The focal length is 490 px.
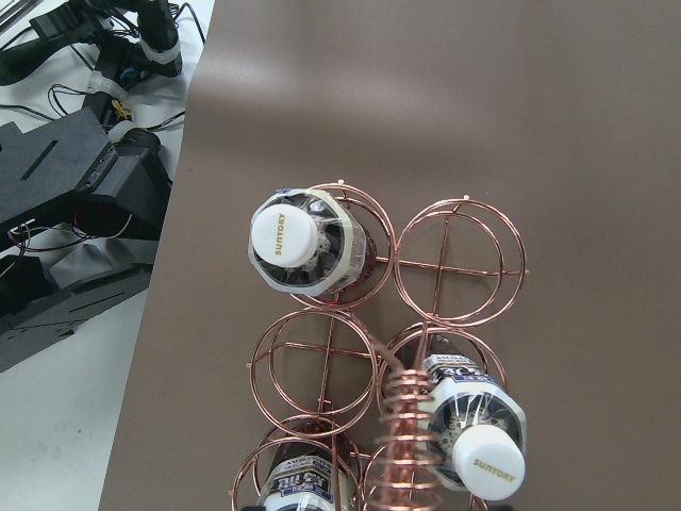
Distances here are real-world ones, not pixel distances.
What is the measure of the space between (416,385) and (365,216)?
216mm

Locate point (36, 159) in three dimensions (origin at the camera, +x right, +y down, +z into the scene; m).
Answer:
(-0.276, -0.090, 0.447)

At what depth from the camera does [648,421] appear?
0.424 meters

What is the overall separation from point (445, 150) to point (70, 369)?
1.551ft

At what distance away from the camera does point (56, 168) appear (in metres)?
0.435

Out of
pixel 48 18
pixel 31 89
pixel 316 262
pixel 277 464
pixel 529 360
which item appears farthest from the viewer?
pixel 31 89

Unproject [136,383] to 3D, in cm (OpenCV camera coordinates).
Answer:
(-18.7, 11.5, 45.3)

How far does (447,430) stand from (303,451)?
0.145 m

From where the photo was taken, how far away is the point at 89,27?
51.7 centimetres

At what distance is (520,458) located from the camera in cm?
22.5

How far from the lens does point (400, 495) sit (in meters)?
0.244

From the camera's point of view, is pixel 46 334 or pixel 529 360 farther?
pixel 46 334

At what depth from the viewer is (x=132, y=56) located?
0.544 metres

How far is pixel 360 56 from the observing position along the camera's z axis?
459 millimetres

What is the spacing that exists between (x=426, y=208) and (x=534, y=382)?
18.0cm

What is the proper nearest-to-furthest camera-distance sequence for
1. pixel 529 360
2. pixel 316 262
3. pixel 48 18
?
pixel 316 262 → pixel 529 360 → pixel 48 18

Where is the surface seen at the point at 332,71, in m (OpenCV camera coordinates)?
(-0.008, -0.173, 0.459)

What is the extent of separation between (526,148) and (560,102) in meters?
0.052

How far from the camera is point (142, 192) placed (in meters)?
0.462

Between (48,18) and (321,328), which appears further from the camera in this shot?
(48,18)

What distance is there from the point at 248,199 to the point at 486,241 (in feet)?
0.720

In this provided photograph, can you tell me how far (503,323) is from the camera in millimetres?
437
